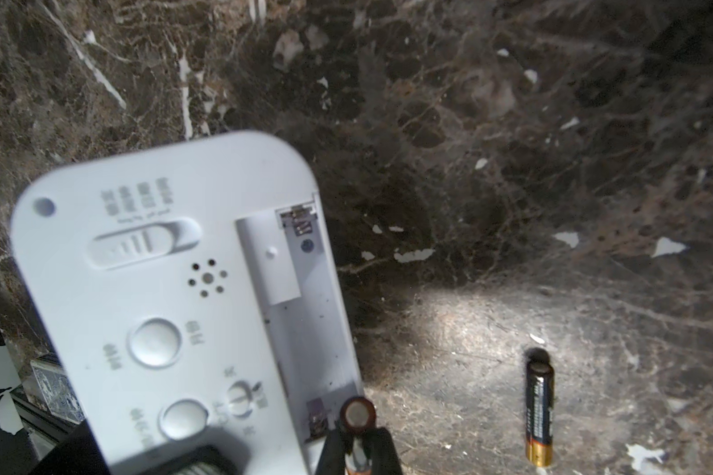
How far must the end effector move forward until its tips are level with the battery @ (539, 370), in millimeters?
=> 29
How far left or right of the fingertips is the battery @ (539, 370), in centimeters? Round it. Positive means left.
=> -7
